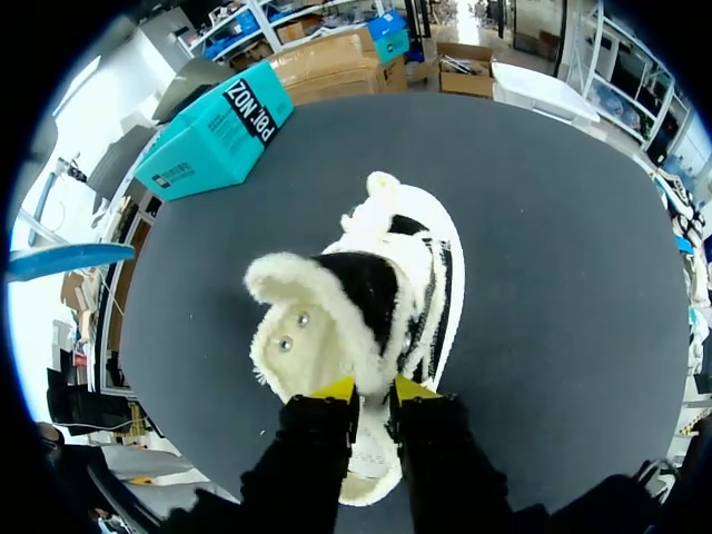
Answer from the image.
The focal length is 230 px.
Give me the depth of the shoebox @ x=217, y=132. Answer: 23.2 centimeters.
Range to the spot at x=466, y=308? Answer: Roughly 19.1 centimeters.
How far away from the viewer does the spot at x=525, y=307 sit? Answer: 17.8 centimeters, roughly.
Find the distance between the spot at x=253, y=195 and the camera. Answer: Estimated at 30.3 centimeters.
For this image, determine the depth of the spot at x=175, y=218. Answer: About 36.3 centimeters from the camera.
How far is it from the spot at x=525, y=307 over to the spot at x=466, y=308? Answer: Around 5.9 centimeters, point to point.
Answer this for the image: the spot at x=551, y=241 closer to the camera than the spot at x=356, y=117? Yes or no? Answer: Yes.
